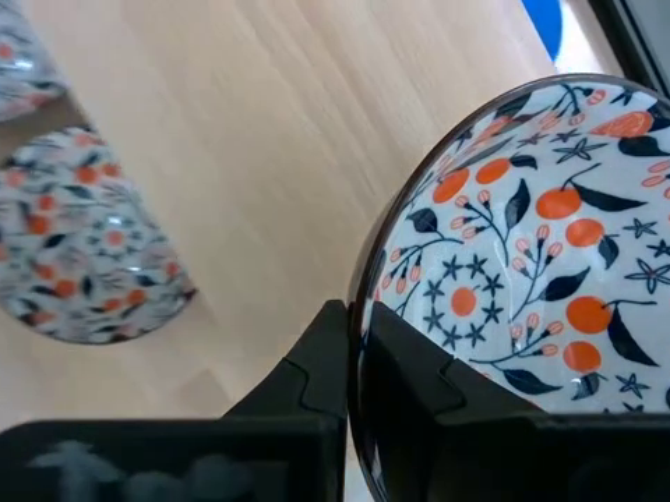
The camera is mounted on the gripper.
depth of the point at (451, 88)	20 cm.
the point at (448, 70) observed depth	20 cm.
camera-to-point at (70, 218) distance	28 cm.
